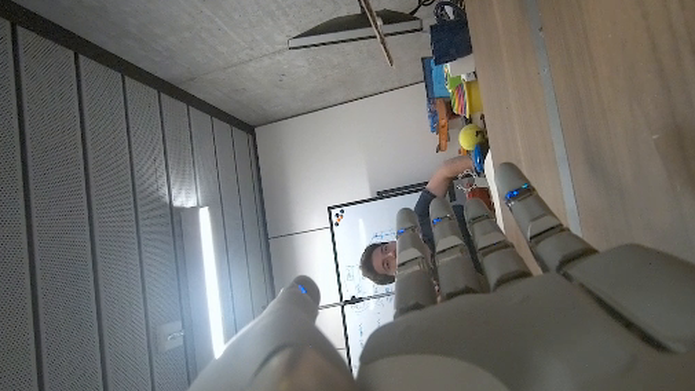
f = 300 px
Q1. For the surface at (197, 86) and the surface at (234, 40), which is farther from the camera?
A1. The surface at (197, 86) lies farther out.

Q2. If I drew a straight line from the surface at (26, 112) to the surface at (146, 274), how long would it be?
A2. Around 0.73m, point to point.

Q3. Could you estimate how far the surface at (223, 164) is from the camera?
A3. I'd say 2.27m.

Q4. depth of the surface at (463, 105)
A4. 0.72m from the camera.

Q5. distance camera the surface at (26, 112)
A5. 1.32m or so.

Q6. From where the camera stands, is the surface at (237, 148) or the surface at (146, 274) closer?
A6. It's the surface at (146, 274).

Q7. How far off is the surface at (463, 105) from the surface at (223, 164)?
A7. approx 1.92m

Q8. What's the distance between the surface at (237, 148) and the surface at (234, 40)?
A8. Roughly 0.91m.

